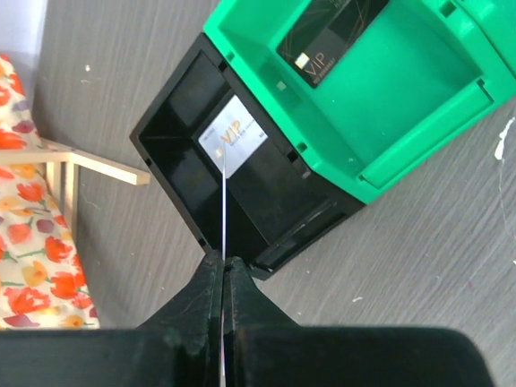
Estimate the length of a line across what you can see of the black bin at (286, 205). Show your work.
Real size ≈ 18.0 cm
Opposite edges: (158, 93), (304, 248)
Size in pixels = √((304 − 158)² + (248 − 93)²) = 213 px
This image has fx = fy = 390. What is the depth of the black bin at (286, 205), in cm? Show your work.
Distance = focal length × real size ÷ size in pixels = 390 × 18.0 ÷ 213 = 33.0 cm
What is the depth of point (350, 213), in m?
0.303
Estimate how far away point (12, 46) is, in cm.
52.4
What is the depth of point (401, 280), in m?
0.323
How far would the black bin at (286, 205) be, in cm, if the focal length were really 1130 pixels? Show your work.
Distance = focal length × real size ÷ size in pixels = 1130 × 18.0 ÷ 213 = 95.5 cm
